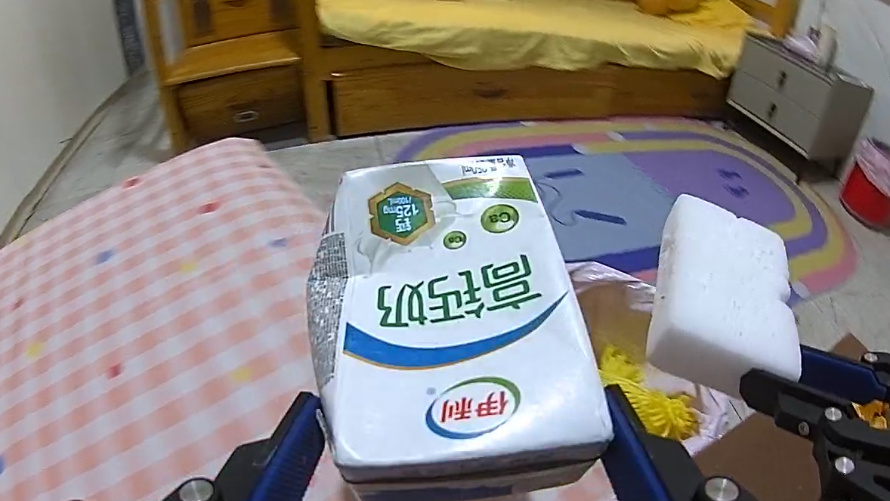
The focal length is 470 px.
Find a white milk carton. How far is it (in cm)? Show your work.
Location: (460, 319)
Endpoints: (311, 355), (578, 305)
Size in the image = √((578 − 311)² + (355 − 305)²) = 272 px
Real size ≈ 6.9 cm
Distance = focal length × real size / size in the image = 470 × 6.9 / 272 = 11.9 cm
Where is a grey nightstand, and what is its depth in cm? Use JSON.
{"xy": [800, 100], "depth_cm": 120.2}
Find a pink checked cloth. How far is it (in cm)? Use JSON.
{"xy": [105, 349], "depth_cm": 22.7}
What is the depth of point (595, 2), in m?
1.722
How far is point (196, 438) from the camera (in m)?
0.194
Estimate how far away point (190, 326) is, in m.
0.246
